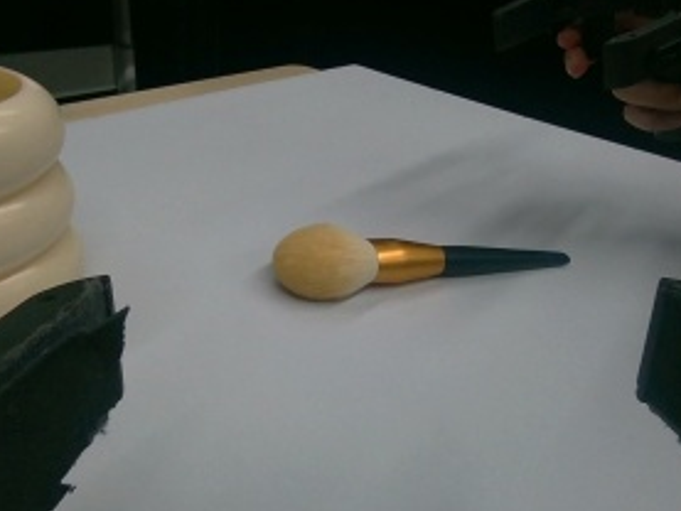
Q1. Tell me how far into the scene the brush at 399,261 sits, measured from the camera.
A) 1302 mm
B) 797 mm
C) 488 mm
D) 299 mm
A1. D

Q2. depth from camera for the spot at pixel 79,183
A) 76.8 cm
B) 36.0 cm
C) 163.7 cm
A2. B

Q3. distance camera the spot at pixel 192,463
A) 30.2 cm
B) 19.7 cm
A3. B

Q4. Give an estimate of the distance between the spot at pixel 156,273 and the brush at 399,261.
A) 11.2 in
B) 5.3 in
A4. B

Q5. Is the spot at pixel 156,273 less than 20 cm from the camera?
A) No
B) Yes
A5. A

